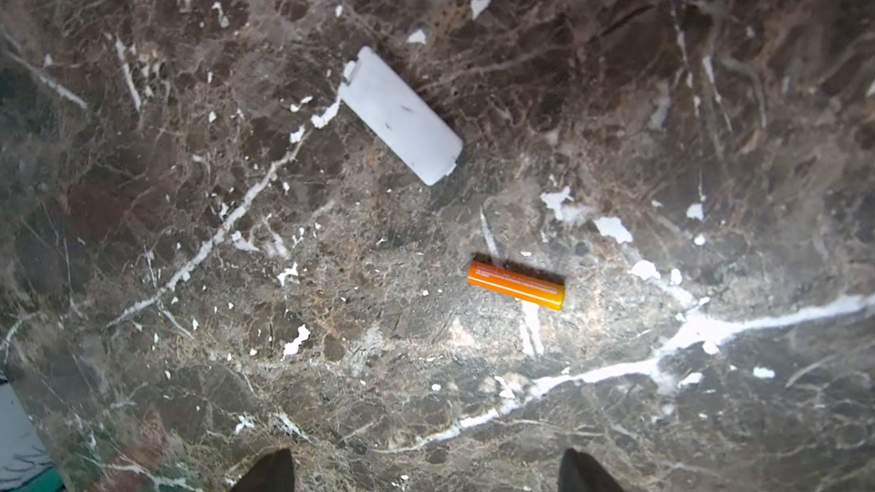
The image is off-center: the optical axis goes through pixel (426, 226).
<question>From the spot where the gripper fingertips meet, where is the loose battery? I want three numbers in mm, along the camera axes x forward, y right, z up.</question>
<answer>76, 41, 34</answer>
